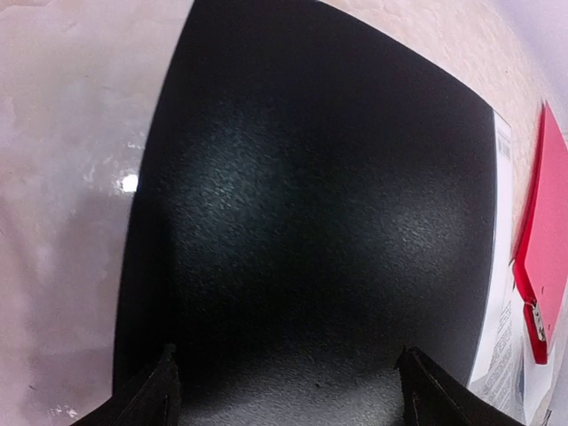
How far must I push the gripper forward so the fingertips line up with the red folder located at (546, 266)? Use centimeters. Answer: 14.5 centimeters
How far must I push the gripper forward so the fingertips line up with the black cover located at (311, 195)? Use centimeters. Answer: 5.5 centimeters
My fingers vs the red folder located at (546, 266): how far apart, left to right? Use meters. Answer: 0.292 meters right
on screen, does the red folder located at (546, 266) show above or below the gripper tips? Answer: above
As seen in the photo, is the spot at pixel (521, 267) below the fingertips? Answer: no
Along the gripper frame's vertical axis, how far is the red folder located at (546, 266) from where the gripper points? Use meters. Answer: 0.081 meters down
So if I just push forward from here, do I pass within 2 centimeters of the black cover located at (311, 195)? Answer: no
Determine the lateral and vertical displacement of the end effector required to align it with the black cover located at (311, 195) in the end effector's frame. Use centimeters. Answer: 1.0 centimeters right, 3.7 centimeters up
